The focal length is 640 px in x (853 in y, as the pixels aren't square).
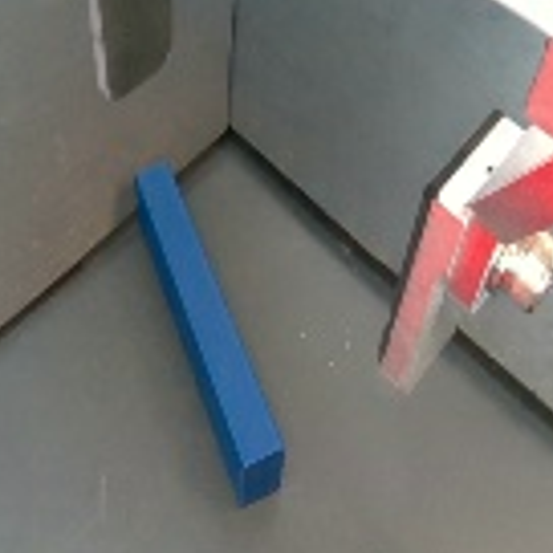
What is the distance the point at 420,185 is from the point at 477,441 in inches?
4.20

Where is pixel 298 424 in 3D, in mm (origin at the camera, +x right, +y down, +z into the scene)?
(11, 56, 322)

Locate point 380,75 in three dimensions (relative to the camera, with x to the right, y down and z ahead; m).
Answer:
(0.058, -0.085, 0.371)

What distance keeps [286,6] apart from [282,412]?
191mm

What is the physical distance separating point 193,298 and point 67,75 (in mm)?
122

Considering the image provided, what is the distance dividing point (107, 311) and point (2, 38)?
0.396 feet

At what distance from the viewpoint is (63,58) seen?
13.56 inches

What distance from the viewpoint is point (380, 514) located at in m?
0.30

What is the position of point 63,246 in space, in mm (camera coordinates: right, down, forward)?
(-119, -13, 346)

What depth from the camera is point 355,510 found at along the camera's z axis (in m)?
0.30

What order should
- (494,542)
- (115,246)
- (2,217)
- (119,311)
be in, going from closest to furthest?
(494,542)
(2,217)
(119,311)
(115,246)

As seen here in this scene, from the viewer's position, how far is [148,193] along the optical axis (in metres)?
0.35

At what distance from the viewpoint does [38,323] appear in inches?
13.28

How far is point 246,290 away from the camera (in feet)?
1.18

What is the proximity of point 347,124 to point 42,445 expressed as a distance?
0.21m

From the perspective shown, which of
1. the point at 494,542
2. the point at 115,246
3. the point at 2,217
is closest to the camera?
the point at 494,542

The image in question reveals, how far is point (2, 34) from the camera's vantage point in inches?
12.76

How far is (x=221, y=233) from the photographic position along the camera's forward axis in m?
0.38

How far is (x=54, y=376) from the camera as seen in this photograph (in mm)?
323

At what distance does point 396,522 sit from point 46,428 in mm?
173

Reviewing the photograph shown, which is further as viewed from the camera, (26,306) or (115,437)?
(26,306)

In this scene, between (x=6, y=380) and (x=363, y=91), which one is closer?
(x=6, y=380)
